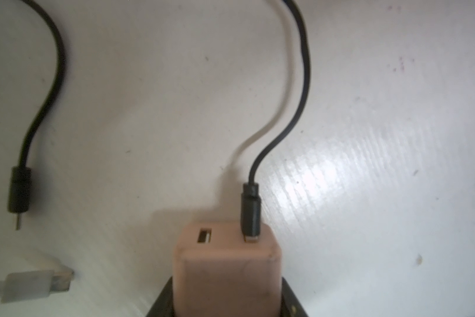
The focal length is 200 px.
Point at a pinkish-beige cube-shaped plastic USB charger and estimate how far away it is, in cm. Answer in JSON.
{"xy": [225, 253], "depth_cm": 6.9}
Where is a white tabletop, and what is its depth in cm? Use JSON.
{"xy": [374, 122], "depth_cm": 8.2}
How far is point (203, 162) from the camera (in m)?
0.084
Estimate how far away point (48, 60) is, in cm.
7.5
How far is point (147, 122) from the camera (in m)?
0.081
